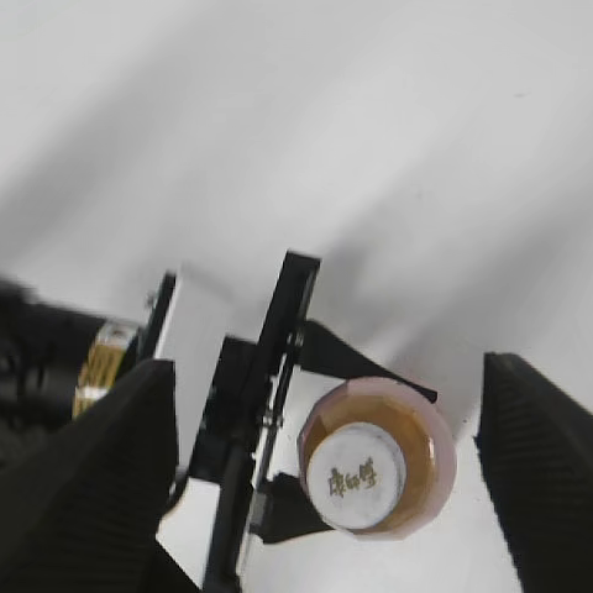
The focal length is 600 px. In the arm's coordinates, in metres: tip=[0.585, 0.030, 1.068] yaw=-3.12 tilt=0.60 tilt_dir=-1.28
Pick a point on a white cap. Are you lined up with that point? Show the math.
White cap: at (356, 470)
Spot straight below the gripper: (379, 382)
Error right in the picture ≈ -0.003 m
Error up in the picture ≈ -0.024 m
Picture right, in the arm's axes = (cos(yaw), sin(yaw)) = (cos(-3.12), sin(-3.12)) = (-1.000, -0.022)
Picture up, in the arm's axes = (-sin(yaw), cos(yaw)) = (0.022, -1.000)
Move = error right · picture right + error up · picture up = -0.003 · (-1.000, -0.022) + (-0.024) · (0.022, -1.000) = (0.002, 0.024) m
New position = tip + move = (0.585, 0.030) + (0.002, 0.024) = (0.587, 0.054) m
Length of the move = √(0.002² + 0.024²) = 0.024 m
Lined up (within 0.02 m)? 0.024 ≥ 0.02, so no
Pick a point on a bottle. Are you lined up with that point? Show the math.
Bottle: at (376, 445)
Spot straight below the gripper: (379, 382)
Error right in the picture ≈ 0.004 m
Error up in the picture ≈ -0.017 m
Picture right, in the arm's axes = (cos(yaw), sin(yaw)) = (cos(-3.12), sin(-3.12)) = (-1.000, -0.022)
Picture up, in the arm's axes = (-sin(yaw), cos(yaw)) = (0.022, -1.000)
Move = error right · picture right + error up · picture up = 0.004 · (-1.000, -0.022) + (-0.017) · (0.022, -1.000) = (-0.004, 0.017) m
New position = tip + move = (0.585, 0.030) + (-0.004, 0.017) = (0.581, 0.047) m
Length of the move = √((-0.004)² + 0.017²) = 0.017 m
Lined up (within 0.02 m)? 0.017 < 0.02, so yes
